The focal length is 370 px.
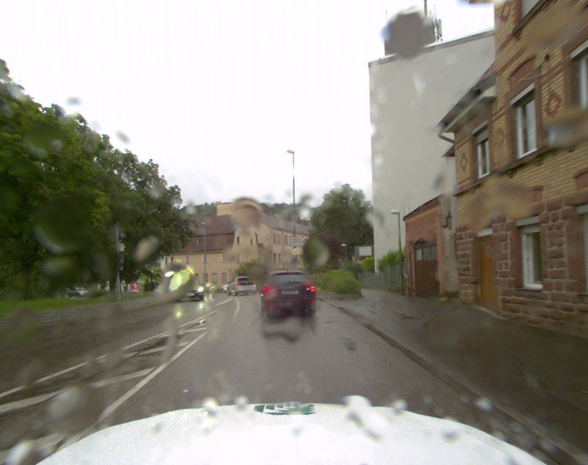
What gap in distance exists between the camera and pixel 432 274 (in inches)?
578

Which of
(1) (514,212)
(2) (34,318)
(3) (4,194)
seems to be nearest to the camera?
(1) (514,212)

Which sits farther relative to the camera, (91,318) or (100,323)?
(91,318)

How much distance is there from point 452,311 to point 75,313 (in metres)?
12.0

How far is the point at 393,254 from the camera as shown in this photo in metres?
24.3

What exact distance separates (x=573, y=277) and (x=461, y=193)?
17.0ft

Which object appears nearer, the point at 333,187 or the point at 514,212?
the point at 514,212

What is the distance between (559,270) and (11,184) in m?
15.5

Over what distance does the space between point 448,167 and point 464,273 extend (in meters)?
4.11

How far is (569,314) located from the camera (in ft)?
23.6

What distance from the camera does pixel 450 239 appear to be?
43.8ft

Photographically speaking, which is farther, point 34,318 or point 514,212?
point 34,318

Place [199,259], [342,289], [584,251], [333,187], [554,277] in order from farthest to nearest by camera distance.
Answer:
[333,187] → [199,259] → [342,289] → [554,277] → [584,251]

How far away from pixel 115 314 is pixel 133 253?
13531 millimetres

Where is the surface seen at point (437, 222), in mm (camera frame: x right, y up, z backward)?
(5116, 306, -13721)

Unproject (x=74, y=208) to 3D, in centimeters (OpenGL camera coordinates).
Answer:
(-807, 86, -1349)

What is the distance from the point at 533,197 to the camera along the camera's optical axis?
8.39 metres

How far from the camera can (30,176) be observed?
12.7m

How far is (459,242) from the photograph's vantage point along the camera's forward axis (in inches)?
468

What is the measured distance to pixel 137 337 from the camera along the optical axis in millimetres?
8296

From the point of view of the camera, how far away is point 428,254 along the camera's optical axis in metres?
16.1

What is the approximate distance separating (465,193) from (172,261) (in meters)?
56.2

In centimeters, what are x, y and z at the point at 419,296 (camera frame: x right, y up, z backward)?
(527, -268, -1590)
